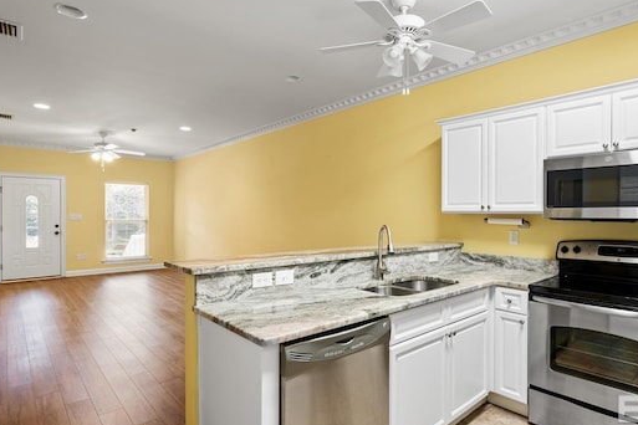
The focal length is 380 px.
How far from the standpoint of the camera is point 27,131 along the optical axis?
6777 millimetres

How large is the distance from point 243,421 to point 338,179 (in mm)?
3483

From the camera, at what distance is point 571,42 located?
9.20ft

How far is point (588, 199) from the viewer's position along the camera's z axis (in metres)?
2.35

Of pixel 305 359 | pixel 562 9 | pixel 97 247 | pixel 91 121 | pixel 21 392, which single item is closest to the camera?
pixel 305 359

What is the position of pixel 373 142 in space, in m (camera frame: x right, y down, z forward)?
(0.63, -0.80, 4.35)

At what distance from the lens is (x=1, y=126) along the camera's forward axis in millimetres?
6422

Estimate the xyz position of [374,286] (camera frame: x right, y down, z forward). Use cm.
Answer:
(37, 49, 250)

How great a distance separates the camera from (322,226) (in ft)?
16.6

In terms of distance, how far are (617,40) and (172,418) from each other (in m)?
4.04

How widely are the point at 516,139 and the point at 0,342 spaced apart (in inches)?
209

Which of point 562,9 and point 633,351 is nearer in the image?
point 633,351

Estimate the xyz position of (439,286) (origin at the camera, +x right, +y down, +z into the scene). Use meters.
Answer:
(0.86, 0.53, 2.67)

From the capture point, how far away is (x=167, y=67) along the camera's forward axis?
3.84 metres

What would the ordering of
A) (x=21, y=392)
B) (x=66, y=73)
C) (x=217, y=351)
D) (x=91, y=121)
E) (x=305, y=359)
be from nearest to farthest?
(x=305, y=359)
(x=217, y=351)
(x=21, y=392)
(x=66, y=73)
(x=91, y=121)

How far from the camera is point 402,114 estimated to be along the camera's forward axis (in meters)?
4.04

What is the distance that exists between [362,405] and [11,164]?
867 centimetres

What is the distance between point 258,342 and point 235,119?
478 centimetres

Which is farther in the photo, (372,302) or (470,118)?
(470,118)

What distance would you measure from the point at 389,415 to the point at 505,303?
1.17m

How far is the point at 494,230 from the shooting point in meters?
3.24

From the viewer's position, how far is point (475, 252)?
3353 mm

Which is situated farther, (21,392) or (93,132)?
(93,132)
